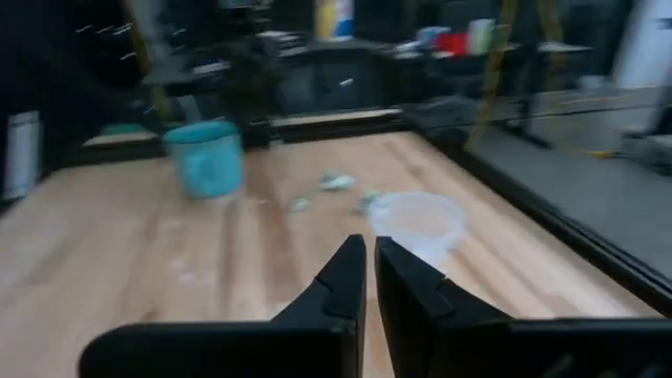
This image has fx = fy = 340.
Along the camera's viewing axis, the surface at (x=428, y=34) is 2.67 m out.
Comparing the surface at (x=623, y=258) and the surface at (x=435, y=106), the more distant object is the surface at (x=435, y=106).
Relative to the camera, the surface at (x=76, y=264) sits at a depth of 0.40 m.
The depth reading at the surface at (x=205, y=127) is 0.54 m.
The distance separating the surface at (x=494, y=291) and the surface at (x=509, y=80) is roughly 3.58 m.
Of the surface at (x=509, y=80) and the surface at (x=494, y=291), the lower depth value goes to the surface at (x=494, y=291).
